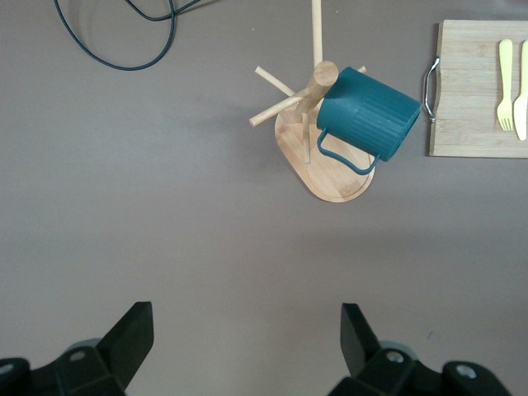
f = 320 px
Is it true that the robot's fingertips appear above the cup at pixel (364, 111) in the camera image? no
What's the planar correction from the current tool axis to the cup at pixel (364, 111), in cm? 11.6 right; 14.3 up
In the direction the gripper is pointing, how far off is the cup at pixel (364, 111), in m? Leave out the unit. 0.195
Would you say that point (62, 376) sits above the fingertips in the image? no
